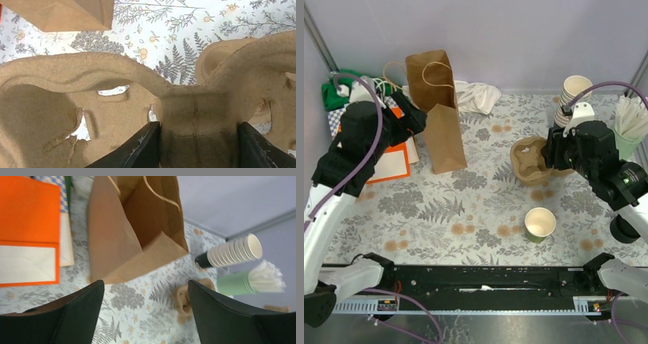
Prompt: Of the point at (41, 23) and the point at (43, 108), which has the smaller depth?
Response: The point at (43, 108)

Prompt: depth check: the point at (81, 88) beyond the point at (55, 97)?
Response: No

Prompt: please estimate depth for the point at (203, 107)
A rough figure will do.
Response: 5 inches

Prompt: Which sits in front relative to the camera, the point at (142, 45) or the point at (77, 123)?
Response: The point at (77, 123)

